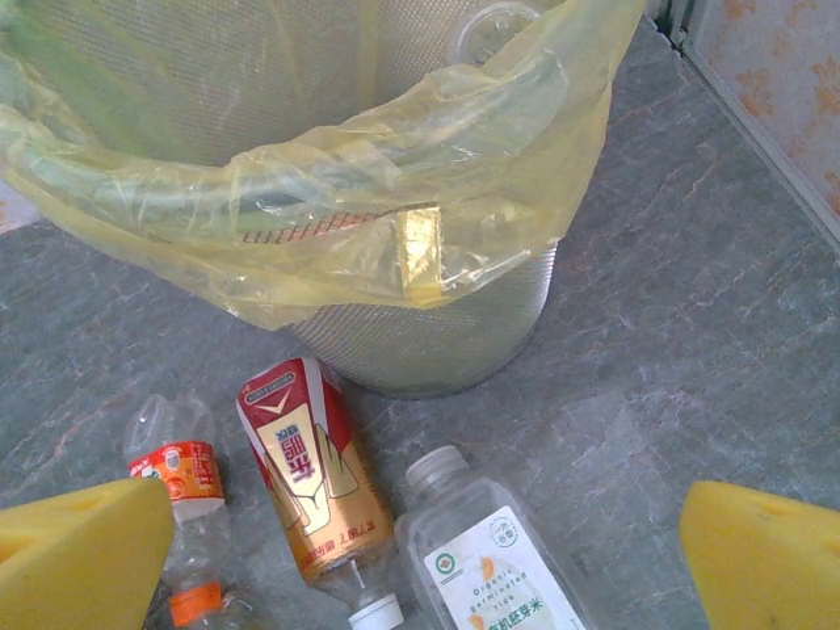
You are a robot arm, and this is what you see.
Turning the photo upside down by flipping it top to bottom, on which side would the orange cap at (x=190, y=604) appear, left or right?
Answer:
Left
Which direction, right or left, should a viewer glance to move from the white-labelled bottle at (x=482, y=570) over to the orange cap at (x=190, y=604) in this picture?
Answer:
Left
